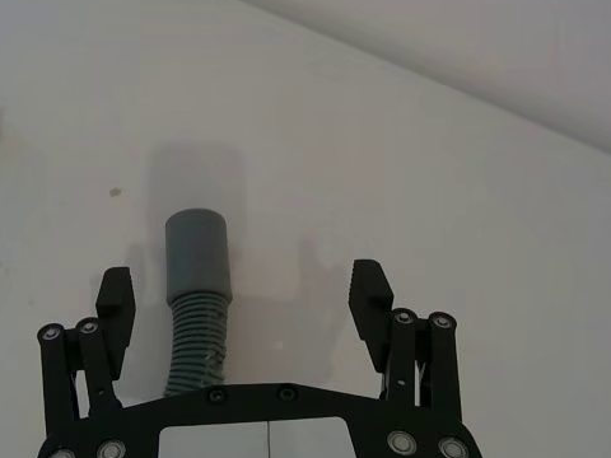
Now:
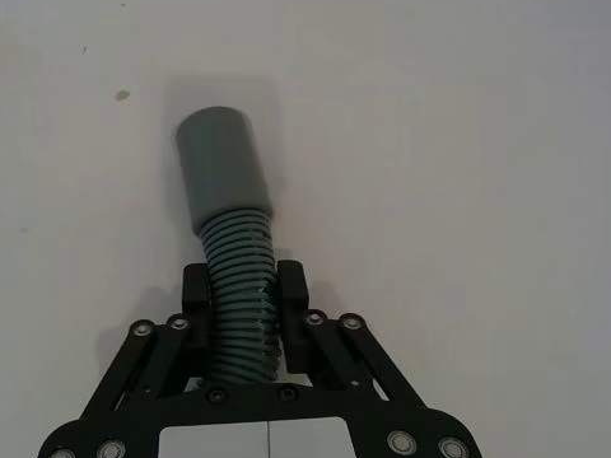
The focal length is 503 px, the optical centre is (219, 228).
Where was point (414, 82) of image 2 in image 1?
[349, 185]
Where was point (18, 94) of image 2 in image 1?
[30, 189]
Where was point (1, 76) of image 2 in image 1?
[17, 174]
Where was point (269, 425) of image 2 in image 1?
on the gripper
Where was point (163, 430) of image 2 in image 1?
on the gripper
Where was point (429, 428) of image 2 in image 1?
on the gripper
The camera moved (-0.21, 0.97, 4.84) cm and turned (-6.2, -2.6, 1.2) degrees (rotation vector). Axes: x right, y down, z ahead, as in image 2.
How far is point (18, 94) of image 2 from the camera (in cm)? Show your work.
Match in image 1: (30, 189)
Lens distortion: small
Without the rotation = (30, 189) rotated by (6.2, 2.6, -1.2) degrees = (52, 138)
Parallax in y = 138 − 94 = 44 px
Pixels from centre = 138 − 228 = -90 px
Depth = (focal length × move down − pixels from centre × move ahead) ÷ parallax = (503 × 0.97 − (-90) × 4.84) ÷ 44 = (487.91 − (-435.6)) ÷ 44 = 923.51 ÷ 44 = 21.0 cm
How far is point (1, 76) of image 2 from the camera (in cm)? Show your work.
Match in image 1: (17, 174)
Lens distortion: small
Without the rotation = (17, 174) rotated by (6.2, 2.6, -1.2) degrees = (38, 124)
Parallax in y = 124 − 76 = 48 px
Pixels from centre = 124 − 228 = -104 px
Depth = (focal length × move down − pixels from centre × move ahead) ÷ parallax = (503 × 0.97 − (-104) × 4.84) ÷ 48 = (487.91 − (-503.36)) ÷ 48 = 991.27 ÷ 48 = 20.7 cm
